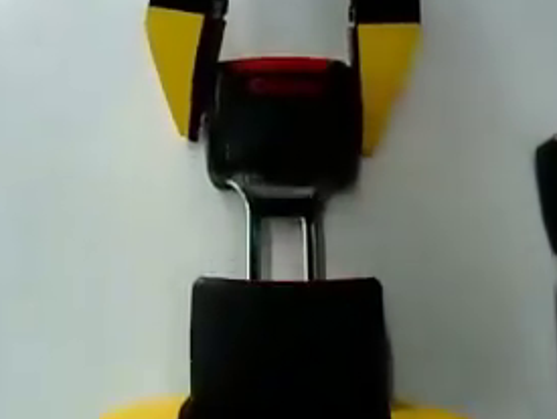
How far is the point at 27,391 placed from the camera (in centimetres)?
12.6

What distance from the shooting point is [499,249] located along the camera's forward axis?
14.2cm

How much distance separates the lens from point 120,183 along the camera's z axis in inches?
6.05

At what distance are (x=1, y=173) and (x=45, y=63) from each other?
5.9cm

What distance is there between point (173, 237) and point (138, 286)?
21mm

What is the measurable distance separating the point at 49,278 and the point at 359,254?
4.42 inches

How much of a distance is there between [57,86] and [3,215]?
2.52 inches

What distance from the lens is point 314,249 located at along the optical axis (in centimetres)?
14.2

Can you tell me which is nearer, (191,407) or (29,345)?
(191,407)

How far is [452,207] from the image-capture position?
148mm

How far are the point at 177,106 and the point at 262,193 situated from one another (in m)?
0.044

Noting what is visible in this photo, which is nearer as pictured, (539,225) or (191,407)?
(191,407)

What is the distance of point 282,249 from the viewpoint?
0.143 meters

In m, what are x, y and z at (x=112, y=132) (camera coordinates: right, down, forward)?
(-0.067, -0.031, 0.162)

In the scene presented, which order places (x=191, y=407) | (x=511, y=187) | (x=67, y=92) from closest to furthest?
(x=191, y=407)
(x=511, y=187)
(x=67, y=92)

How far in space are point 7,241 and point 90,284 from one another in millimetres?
44

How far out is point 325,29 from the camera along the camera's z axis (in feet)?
0.584

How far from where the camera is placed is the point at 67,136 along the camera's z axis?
0.531 ft

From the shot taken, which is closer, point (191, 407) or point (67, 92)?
point (191, 407)

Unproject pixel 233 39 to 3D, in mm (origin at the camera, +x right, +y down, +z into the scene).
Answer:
(-20, -74, 177)

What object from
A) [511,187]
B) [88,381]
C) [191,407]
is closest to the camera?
[191,407]

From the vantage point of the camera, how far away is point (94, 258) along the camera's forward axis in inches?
5.65

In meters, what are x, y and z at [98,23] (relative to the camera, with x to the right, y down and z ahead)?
(-0.090, -0.092, 0.185)
